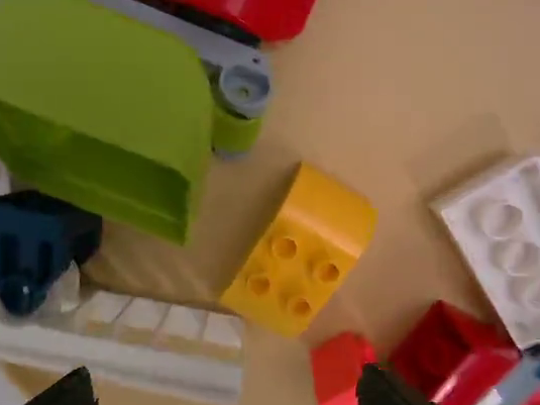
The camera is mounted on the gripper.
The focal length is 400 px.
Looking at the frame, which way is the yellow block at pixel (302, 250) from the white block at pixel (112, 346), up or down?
up
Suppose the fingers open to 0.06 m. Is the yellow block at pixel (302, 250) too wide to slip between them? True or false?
false
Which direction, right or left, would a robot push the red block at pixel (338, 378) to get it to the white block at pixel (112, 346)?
left
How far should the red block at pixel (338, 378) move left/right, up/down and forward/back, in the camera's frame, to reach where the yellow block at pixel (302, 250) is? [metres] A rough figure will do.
0.02 to the left; 0.05 up; 0.02 back
